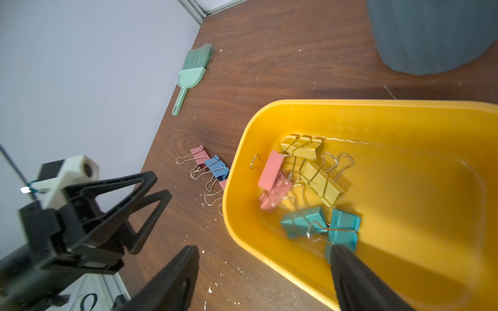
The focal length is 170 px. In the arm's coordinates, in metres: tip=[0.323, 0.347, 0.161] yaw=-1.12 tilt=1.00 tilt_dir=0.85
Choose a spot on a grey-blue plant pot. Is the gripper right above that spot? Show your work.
Grey-blue plant pot: pixel (431, 36)
Going straight down, the gripper lands at: (319, 249)
Gap right in the image ≈ 0.130 m
Gap up in the image ≈ 0.154 m
Image right, in the arm's axes = (cos(yaw), sin(yaw)) = (cos(-1.12), sin(-1.12)) = (0.436, -0.900)
Image up, in the arm's axes = (-sin(yaw), cos(yaw)) = (0.900, 0.436)
Move = gap right * image right + gap up * image up = 0.130 * (0.436, -0.900) + 0.154 * (0.900, 0.436) = (0.195, -0.050) m
Target = tip + move = (0.323, 0.347) + (0.195, -0.050) = (0.518, 0.297) m
Distance to move = sqrt(0.195^2 + (-0.050)^2) = 0.201 m
Lined up (within 0.02 m)? 0.201 >= 0.02, so no
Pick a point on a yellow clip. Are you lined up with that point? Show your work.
Yellow clip: pixel (301, 146)
Going straight down, the gripper lands at: (319, 249)
Gap right in the image ≈ -0.003 m
Gap up in the image ≈ 0.117 m
Image right, in the arm's axes = (cos(yaw), sin(yaw)) = (cos(-1.12), sin(-1.12)) = (0.436, -0.900)
Image up, in the arm's axes = (-sin(yaw), cos(yaw)) = (0.900, 0.436)
Move = gap right * image right + gap up * image up = -0.003 * (0.436, -0.900) + 0.117 * (0.900, 0.436) = (0.104, 0.054) m
Target = tip + move = (0.323, 0.347) + (0.104, 0.054) = (0.427, 0.401) m
Distance to move = sqrt(0.104^2 + 0.054^2) = 0.117 m
Lined up (within 0.02 m)? 0.117 >= 0.02, so no
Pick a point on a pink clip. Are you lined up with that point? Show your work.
Pink clip: pixel (275, 159)
Going straight down, the gripper lands at: (319, 249)
Gap right in the image ≈ -0.041 m
Gap up in the image ≈ 0.106 m
Image right, in the arm's axes = (cos(yaw), sin(yaw)) = (cos(-1.12), sin(-1.12)) = (0.436, -0.900)
Image up, in the arm's axes = (-sin(yaw), cos(yaw)) = (0.900, 0.436)
Move = gap right * image right + gap up * image up = -0.041 * (0.436, -0.900) + 0.106 * (0.900, 0.436) = (0.078, 0.083) m
Target = tip + move = (0.323, 0.347) + (0.078, 0.083) = (0.401, 0.430) m
Distance to move = sqrt(0.078^2 + 0.083^2) = 0.114 m
Lined up (within 0.02 m)? 0.114 >= 0.02, so no
